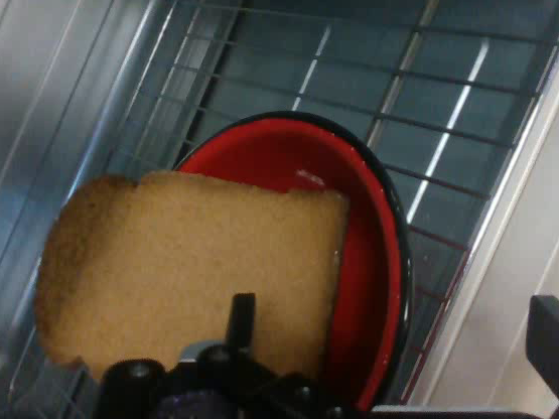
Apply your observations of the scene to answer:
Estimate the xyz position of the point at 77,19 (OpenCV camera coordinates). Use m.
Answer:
(-0.138, -0.130, 0.418)

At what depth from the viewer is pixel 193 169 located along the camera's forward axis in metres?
0.28

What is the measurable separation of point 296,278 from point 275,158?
5.4 centimetres

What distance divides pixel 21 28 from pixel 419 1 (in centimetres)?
25.4

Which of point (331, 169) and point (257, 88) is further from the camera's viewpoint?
point (257, 88)

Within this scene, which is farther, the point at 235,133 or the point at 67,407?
the point at 67,407

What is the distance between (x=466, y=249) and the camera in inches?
10.32

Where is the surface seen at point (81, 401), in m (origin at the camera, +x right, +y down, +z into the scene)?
(-0.130, 0.126, 0.405)

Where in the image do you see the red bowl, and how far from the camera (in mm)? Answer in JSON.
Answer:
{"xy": [371, 262], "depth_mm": 250}

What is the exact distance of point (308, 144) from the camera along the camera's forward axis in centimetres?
25.1

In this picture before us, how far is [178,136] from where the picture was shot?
41.7cm

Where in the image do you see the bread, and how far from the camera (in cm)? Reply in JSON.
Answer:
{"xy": [184, 272], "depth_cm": 26.3}

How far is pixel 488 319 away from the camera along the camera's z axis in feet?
0.83

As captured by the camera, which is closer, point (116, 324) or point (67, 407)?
point (116, 324)

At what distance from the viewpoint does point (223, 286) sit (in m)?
0.26

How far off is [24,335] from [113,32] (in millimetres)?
228

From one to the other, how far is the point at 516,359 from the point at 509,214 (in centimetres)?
6.0

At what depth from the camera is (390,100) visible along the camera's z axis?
0.32m

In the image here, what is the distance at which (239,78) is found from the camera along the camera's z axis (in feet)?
1.31
